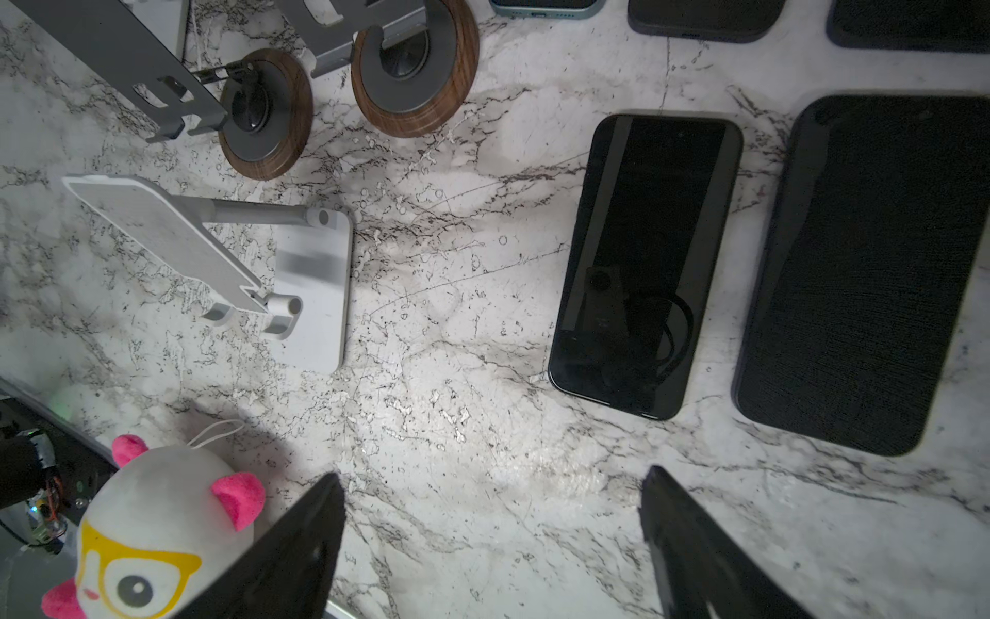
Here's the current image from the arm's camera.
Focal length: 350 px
Q1. sideways + vertical offset from gripper axis to the flat phone
Round it.
A1. Just 9 centimetres right and 2 centimetres up.

Q2. How far into the scene is the flat phone, counting from the camera? Round it.
A2. 19 centimetres from the camera.

